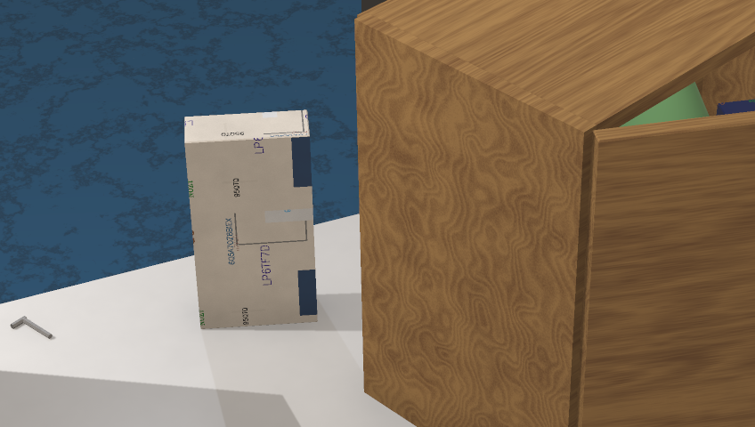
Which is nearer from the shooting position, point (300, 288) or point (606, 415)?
point (606, 415)

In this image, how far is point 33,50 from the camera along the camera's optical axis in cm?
361.1

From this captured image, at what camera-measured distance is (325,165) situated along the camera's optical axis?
3.278 metres

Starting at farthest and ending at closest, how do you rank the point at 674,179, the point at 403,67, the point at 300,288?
the point at 300,288 → the point at 403,67 → the point at 674,179

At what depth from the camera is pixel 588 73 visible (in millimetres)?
1253

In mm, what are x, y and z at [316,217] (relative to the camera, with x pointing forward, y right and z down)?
(3151, -99, 7)

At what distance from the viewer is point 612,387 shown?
1.304 m

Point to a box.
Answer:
[252, 218]

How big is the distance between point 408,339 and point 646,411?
0.650 feet

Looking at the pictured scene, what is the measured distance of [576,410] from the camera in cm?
132.9

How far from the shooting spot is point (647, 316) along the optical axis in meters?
1.275

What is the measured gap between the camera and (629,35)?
1.293 meters

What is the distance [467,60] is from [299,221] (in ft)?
0.976

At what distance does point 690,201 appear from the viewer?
1227mm

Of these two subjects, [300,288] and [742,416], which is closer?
[742,416]

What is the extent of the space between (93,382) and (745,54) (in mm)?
605

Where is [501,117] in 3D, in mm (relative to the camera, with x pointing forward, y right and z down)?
(1246, 80, -62)

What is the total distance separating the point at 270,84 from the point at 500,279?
221.4cm
